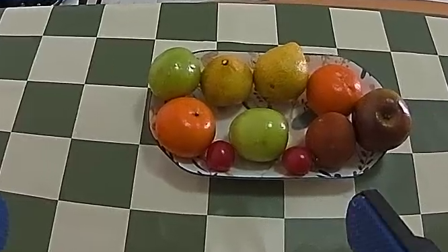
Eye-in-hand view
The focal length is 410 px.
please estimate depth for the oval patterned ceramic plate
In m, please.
0.407 m
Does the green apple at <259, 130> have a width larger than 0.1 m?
no
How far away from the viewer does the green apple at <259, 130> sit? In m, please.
0.387 m
